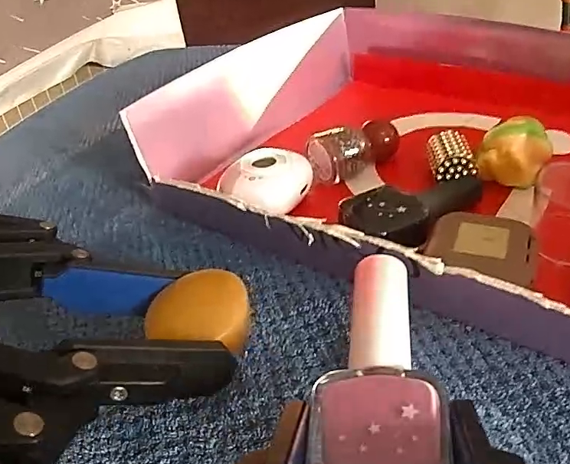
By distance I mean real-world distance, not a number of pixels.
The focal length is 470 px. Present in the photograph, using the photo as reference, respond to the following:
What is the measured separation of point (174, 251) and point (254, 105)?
0.13m

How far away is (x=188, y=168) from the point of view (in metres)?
0.30

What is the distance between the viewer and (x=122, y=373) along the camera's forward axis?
117mm

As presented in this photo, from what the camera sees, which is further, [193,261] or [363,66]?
[363,66]

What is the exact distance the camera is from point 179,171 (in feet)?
0.97

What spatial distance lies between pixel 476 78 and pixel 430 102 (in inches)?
1.59

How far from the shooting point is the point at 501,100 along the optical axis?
0.31m

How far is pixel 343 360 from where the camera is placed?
17.6cm

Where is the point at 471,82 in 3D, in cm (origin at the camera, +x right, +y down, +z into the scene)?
(13.5, -11.7, 32.2)

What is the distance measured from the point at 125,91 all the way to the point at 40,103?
0.923ft

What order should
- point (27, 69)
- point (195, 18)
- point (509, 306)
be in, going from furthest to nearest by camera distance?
1. point (195, 18)
2. point (27, 69)
3. point (509, 306)

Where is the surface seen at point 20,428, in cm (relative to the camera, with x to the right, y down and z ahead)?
(-5.9, 3.8, 8.3)

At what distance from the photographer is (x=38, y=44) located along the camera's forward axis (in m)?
0.67

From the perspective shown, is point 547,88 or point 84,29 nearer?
point 547,88

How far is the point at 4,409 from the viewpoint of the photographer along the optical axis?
8.6 cm

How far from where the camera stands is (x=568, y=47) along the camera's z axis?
26.4cm

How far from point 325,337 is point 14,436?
0.429 feet
